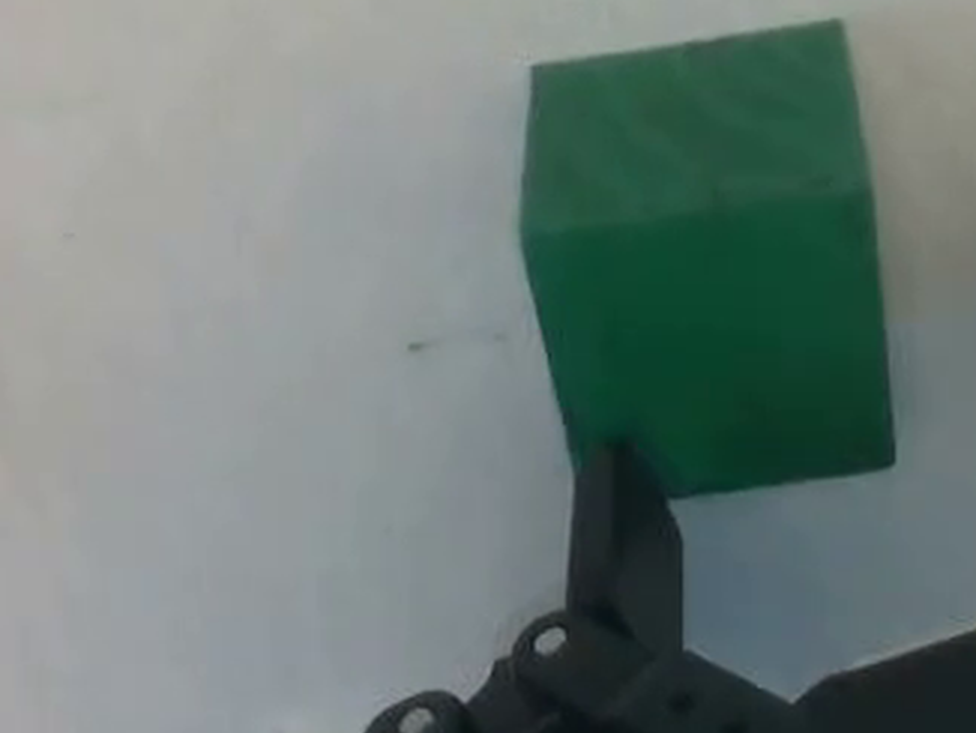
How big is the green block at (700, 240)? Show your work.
Physical span ≈ 6.7 cm
Edges: (672, 48), (737, 486)
Apparent span = sqrt((737 - 672)^2 + (486 - 48)^2) = 443 px
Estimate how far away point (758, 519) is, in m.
0.34
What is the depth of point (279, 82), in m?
0.28
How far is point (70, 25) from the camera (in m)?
0.27
